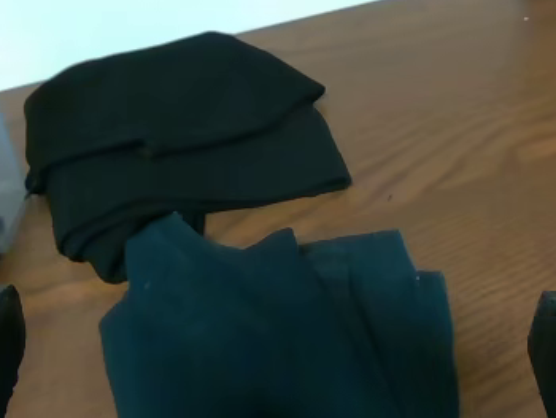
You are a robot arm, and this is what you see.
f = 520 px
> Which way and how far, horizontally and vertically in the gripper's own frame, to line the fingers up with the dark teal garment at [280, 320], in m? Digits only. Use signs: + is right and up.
(0.002, -0.106)
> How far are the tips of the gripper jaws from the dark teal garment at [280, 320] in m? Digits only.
0.155
